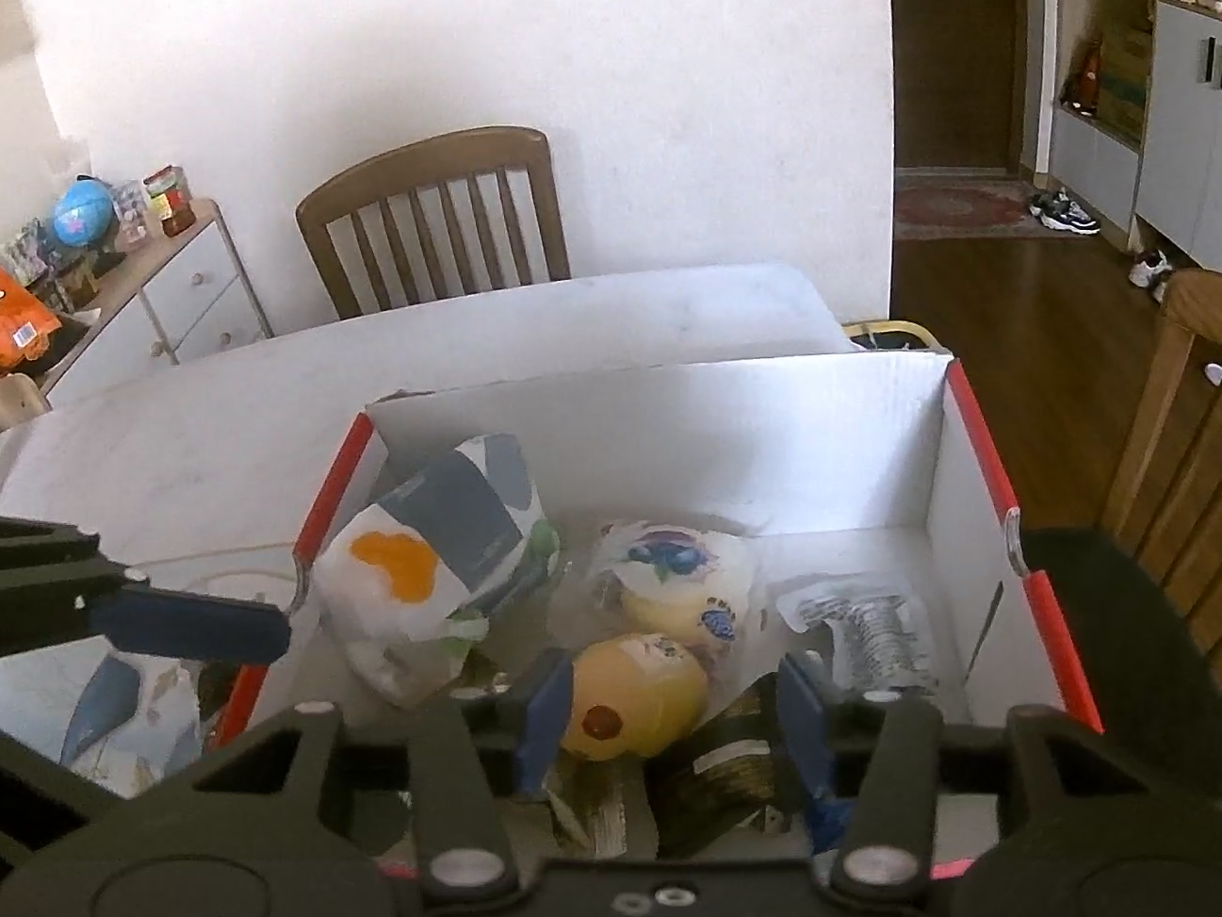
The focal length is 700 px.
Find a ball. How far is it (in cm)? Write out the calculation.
Pixel: (632, 697)
Edges: (630, 758), (645, 635)
Size in pixels = sqrt((645 - 630)^2 + (758 - 635)^2) = 124 px
Real size ≈ 4.5 cm
Depth = focal length * real size / size in pixels = 700 * 4.5 / 124 = 25.4 cm
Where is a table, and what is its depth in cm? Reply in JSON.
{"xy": [567, 321], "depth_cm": 55.3}
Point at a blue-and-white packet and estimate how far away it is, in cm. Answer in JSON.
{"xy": [128, 716], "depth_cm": 32.1}
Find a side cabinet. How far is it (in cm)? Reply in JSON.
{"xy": [175, 292], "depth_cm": 95.9}
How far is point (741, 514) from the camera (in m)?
0.352
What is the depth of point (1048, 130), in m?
2.298
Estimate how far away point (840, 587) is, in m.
0.328
